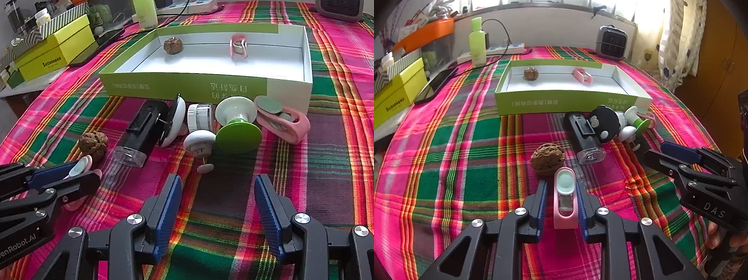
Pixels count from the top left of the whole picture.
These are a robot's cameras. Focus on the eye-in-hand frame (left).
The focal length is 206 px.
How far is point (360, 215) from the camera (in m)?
0.104
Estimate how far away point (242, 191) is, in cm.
13.6
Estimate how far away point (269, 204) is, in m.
0.087
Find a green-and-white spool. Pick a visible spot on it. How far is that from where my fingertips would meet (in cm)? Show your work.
Where the fingertips would meet: at (217, 184), depth ≈ 12.9 cm
Green-and-white spool: at (237, 125), depth ≈ 13.7 cm
Ahead = object depth − fingertip depth = 13.7 − 12.9 = 0.8 cm
Right of the fingertips ≈ 1.4 cm
Down from the fingertips ≈ -3.9 cm
Straight-line distance = √(ahead² + right² + down²) = √(0.8² + 1.4² + (-3.9)²) = 4.2 cm
